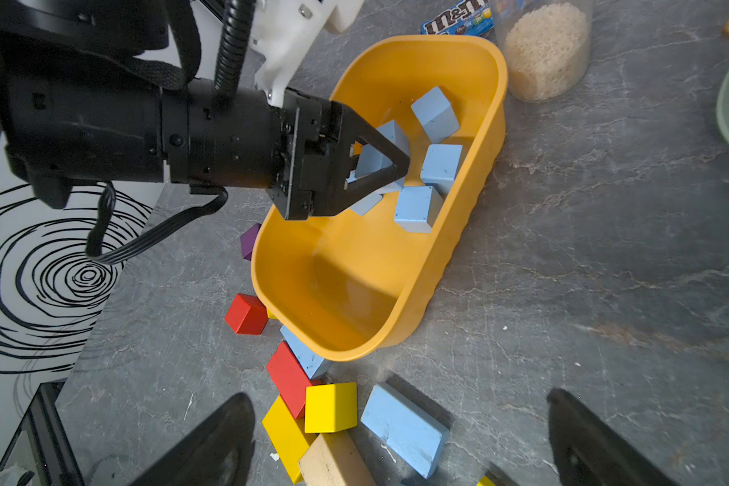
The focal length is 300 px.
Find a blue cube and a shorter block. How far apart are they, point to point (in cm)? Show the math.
Blue cube: pixel (440, 167), depth ≈ 24.4 cm
Shorter block: pixel (395, 419), depth ≈ 21.7 cm
Offset in the image plane ≈ 17.7 cm
Depth offset = 24.4 - 21.7 = 2.7 cm
Total distance = √(offset in the image plane² + depth offset²) = √(17.7² + 2.7²) = 17.9 cm
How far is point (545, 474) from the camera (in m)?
0.181
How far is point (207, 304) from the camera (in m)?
0.386
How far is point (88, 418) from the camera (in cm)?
43.0
